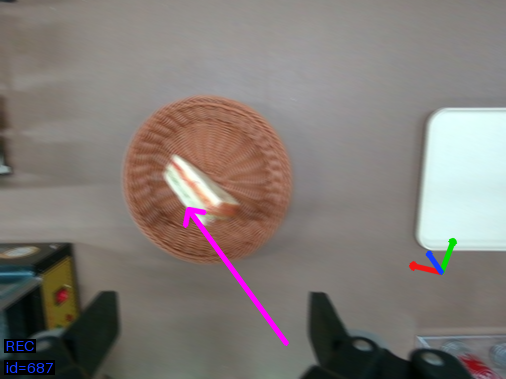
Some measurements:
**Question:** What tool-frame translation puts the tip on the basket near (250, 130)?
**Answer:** To touch the basket near (250, 130), the robot must shift its gripper 3.2 centimetres to the right, 9.3 centimetres up and 43.0 centimetres forward.

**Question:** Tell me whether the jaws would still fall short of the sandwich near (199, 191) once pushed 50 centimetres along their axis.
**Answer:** no

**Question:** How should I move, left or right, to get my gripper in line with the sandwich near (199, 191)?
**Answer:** From the hand's current position, the sandwich near (199, 191) is to the left.

